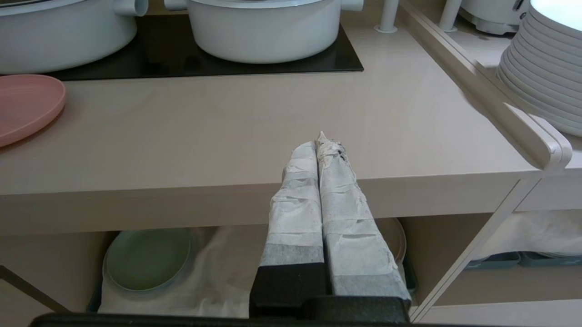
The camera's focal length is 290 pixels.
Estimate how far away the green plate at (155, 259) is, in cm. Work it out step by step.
Physical size ≈ 18.4 cm
Endpoints: (105, 261), (188, 258)
Size in the image = √((188 − 105)² + (261 − 258)²) = 83 px
Depth = focal length × physical size / size in the image = 290 × 18.4 / 83 = 64.3 cm
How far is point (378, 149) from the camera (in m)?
0.37
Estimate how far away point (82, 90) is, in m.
0.49
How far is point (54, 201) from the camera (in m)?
0.34
